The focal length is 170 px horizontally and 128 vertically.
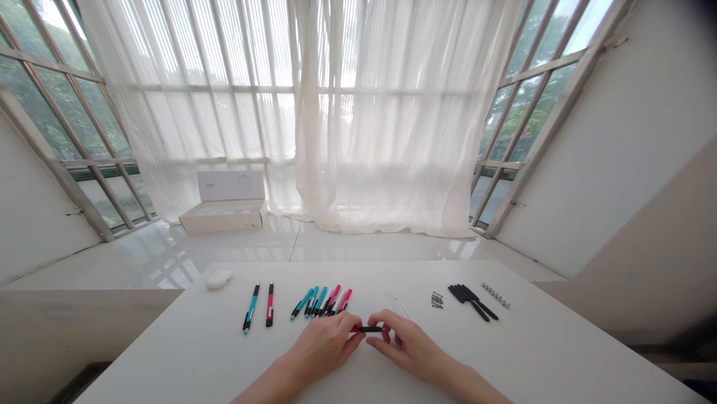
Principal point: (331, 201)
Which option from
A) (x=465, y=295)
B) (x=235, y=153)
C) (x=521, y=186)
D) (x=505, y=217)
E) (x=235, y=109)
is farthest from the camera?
(x=235, y=153)

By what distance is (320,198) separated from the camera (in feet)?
2.96

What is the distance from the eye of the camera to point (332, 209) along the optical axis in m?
0.98

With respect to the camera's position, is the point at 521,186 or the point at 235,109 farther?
the point at 235,109

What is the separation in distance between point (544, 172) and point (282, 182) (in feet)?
3.70

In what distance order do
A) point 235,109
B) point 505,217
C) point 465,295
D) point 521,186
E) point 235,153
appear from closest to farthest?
point 465,295
point 521,186
point 505,217
point 235,109
point 235,153

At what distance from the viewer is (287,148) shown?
92.8cm

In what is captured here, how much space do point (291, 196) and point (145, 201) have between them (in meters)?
0.76

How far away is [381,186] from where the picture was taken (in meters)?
0.96

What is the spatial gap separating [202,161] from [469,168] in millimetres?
1404

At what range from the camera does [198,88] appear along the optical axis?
2.564 ft

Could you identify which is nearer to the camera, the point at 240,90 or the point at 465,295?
the point at 465,295

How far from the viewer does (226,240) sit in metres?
1.30

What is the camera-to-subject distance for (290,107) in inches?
33.38

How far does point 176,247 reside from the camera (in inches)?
45.64

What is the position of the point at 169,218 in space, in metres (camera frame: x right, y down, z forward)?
(-0.901, 0.124, 0.972)

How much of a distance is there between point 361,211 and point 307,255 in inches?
23.10

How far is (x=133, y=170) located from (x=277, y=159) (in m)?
0.70

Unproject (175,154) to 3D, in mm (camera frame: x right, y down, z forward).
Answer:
(-812, -324, 911)

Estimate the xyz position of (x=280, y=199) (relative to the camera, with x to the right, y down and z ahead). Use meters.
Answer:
(-0.313, -0.015, 1.075)

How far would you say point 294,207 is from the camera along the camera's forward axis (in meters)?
1.10

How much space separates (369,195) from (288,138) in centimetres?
58.7

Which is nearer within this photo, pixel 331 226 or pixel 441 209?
pixel 331 226
